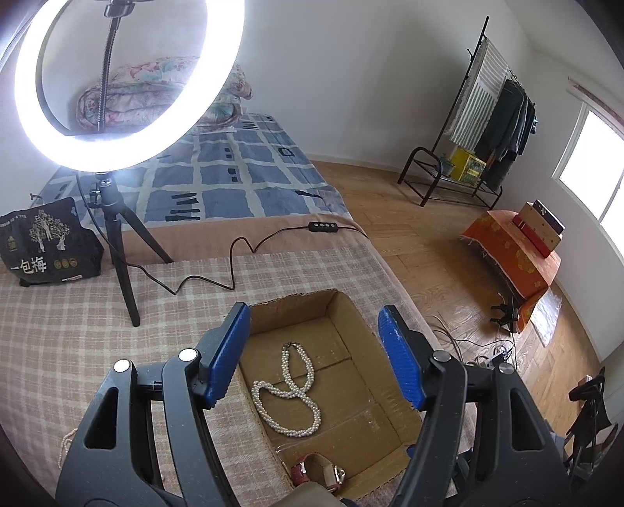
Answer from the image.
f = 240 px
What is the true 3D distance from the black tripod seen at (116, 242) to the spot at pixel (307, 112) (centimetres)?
148.8
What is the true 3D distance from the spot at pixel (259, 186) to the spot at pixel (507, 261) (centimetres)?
148.4
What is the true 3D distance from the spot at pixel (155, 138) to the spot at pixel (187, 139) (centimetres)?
75.4
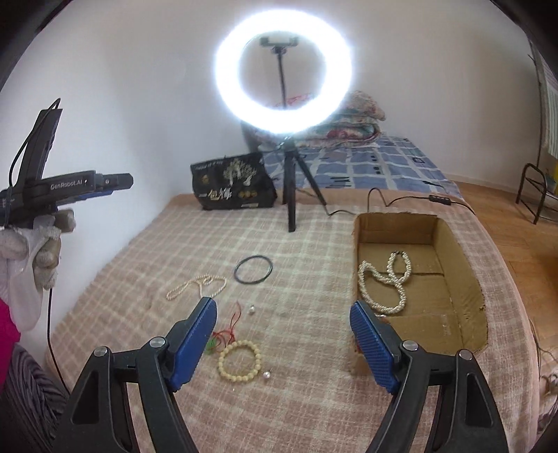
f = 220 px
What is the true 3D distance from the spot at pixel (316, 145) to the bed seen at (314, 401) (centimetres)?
116.1
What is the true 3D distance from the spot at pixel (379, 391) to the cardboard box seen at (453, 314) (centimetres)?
15.3
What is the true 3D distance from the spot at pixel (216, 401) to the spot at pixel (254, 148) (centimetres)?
134.6
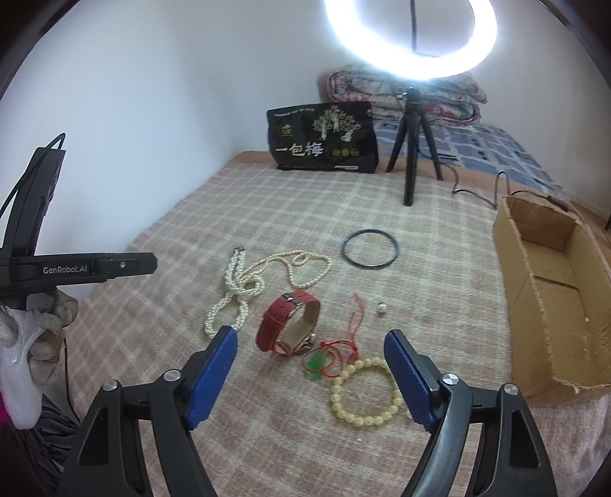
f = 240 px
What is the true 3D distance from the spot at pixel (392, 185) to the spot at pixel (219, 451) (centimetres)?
45.7
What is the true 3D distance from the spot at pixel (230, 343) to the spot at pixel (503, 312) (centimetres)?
25.9
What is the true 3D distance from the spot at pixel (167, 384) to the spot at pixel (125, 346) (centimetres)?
26.4
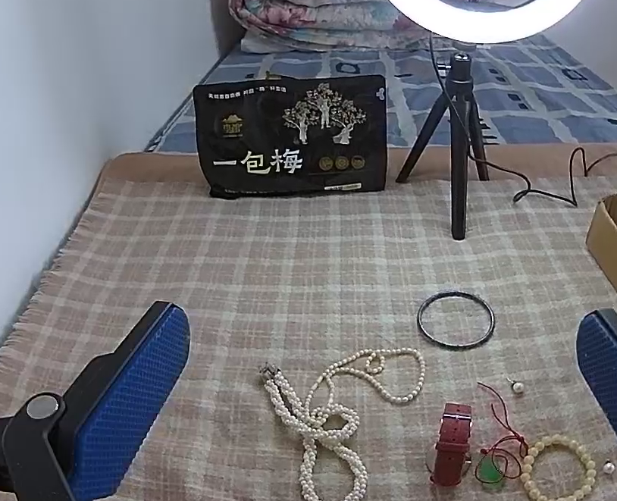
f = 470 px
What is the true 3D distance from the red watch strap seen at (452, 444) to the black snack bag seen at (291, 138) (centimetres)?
40.3
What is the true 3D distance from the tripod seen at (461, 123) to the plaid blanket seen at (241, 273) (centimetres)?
29.1
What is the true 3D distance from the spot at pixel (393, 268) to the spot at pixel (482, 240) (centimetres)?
11.2
